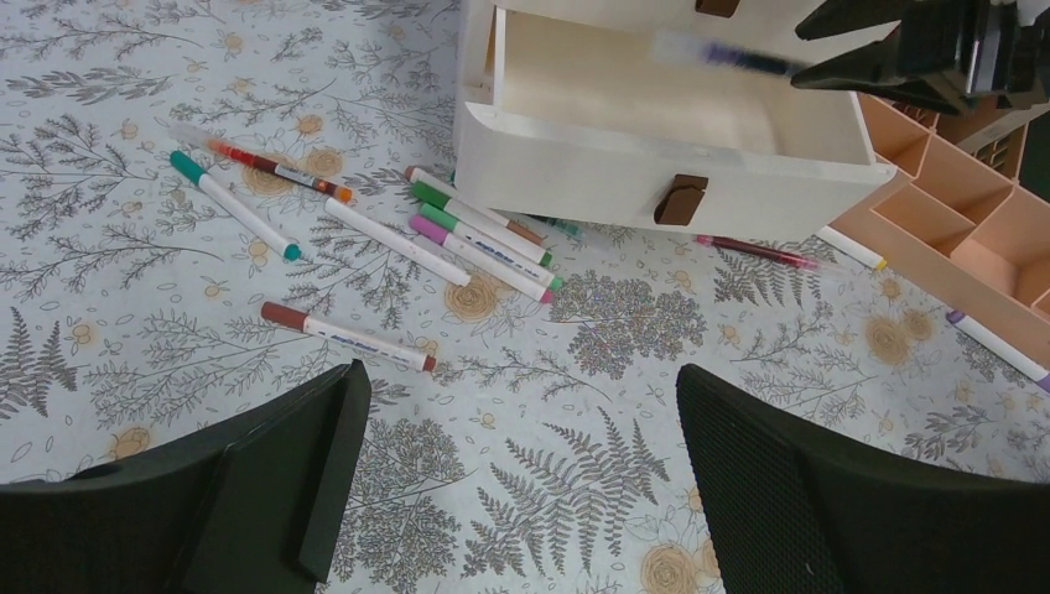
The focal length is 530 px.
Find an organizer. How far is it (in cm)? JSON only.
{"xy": [952, 223], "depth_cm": 46.0}
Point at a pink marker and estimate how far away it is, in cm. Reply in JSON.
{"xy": [421, 223], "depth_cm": 40.9}
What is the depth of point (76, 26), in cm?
42.4
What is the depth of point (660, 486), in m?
0.38
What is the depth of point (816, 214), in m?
0.35
